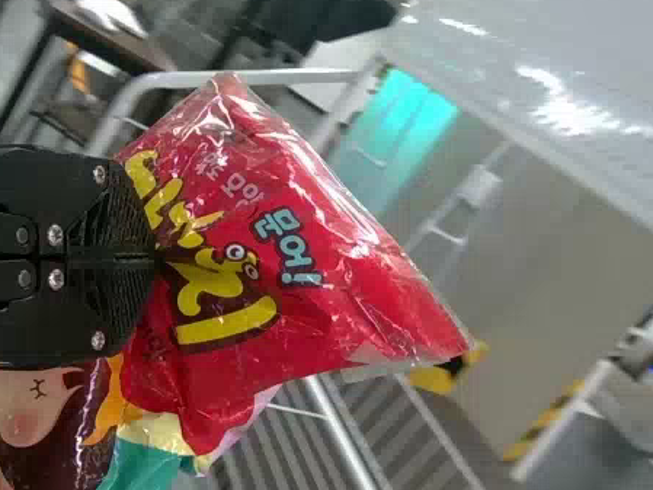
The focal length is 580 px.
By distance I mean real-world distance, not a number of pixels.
The distance of the spot at (618, 57) from the spot at (522, 25) is about 13.1 centimetres.
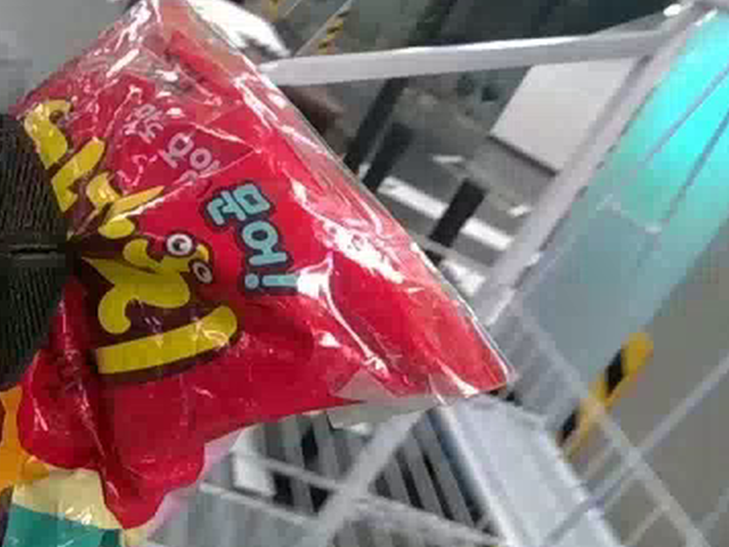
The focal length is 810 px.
The distance of the spot at (632, 41) from the spot at (625, 143) is about 184.1 centimetres.
